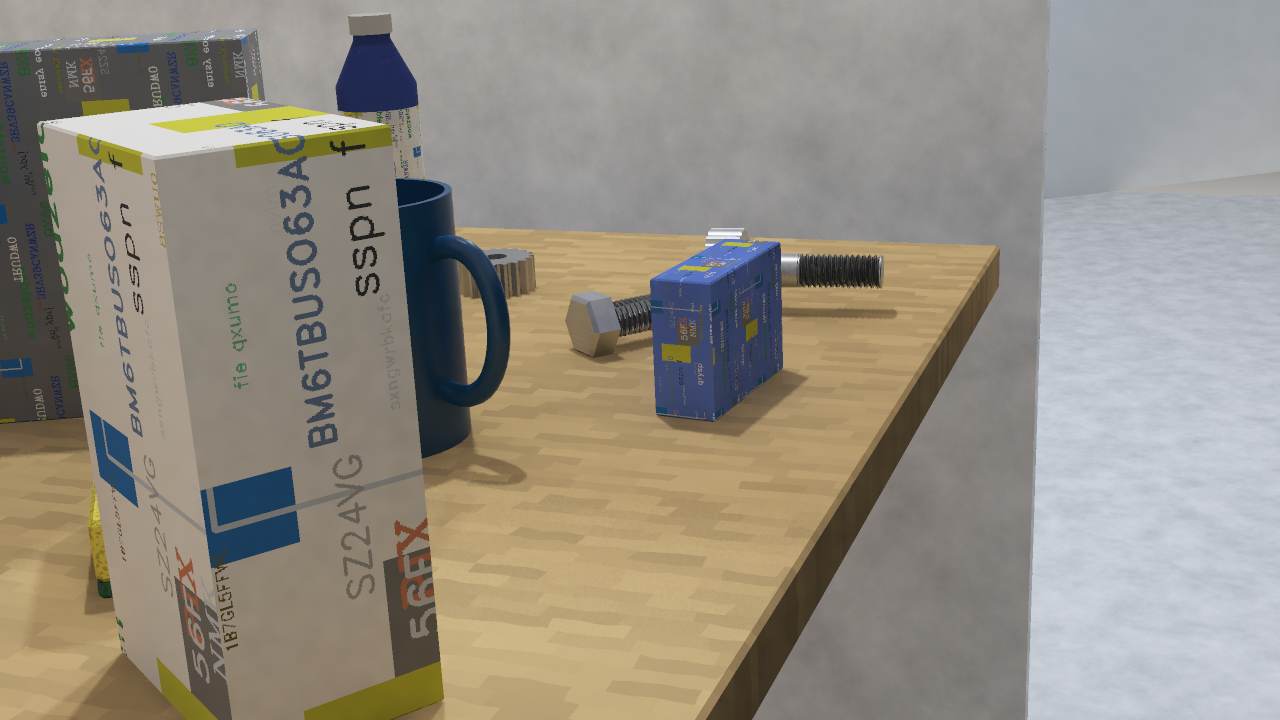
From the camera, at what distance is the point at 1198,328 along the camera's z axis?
11.387ft

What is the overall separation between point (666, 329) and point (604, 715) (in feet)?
0.890

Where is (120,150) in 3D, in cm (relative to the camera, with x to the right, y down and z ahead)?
(-13.5, -5.5, 39.9)

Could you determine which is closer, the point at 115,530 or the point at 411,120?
the point at 115,530

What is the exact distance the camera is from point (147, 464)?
17.27 inches

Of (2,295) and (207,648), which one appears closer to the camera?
(207,648)

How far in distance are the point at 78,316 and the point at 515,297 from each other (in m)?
0.482

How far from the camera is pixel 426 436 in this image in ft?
2.203

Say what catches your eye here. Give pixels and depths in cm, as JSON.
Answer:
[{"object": "box", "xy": [716, 328], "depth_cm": 69.1}]

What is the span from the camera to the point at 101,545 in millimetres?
543

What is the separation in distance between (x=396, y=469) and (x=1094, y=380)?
9.487 ft

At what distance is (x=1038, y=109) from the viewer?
111.9 cm

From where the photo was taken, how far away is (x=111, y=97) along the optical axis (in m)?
0.708

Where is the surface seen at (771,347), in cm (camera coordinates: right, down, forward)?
(6.5, -0.6, 75.5)

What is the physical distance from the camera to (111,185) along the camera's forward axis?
411 mm

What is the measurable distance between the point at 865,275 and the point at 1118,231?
150.20 inches

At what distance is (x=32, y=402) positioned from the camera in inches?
29.30

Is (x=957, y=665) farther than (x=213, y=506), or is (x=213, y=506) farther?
(x=957, y=665)
